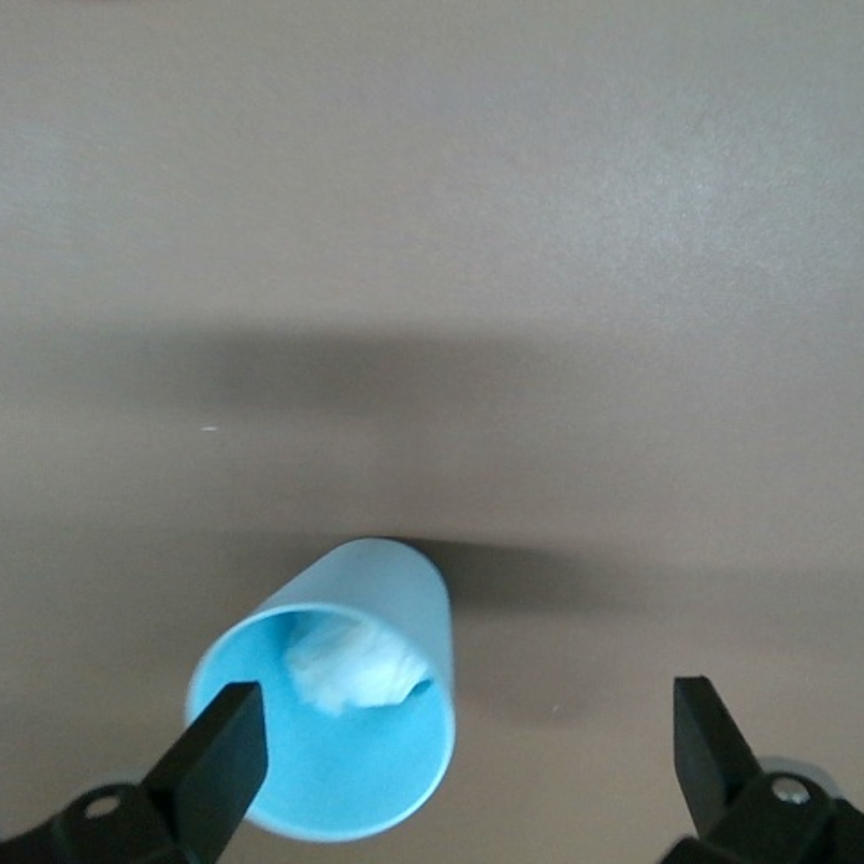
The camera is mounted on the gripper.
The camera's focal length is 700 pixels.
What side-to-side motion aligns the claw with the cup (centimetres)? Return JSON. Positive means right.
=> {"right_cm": -4.4}
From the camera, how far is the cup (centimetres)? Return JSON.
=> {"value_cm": 23.2}
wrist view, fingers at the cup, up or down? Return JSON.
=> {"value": "down"}
